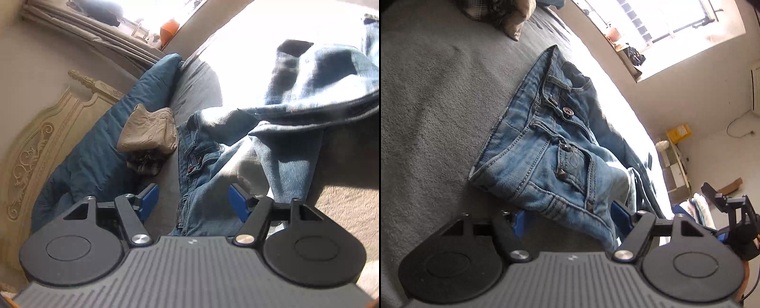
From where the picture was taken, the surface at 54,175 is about 676 mm away.
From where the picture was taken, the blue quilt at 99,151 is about 664 mm away.
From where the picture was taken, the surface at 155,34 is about 1741 mm away.
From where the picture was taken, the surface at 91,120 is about 1184 mm away.
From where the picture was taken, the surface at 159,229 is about 422 mm away.
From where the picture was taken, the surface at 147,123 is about 679 mm away.
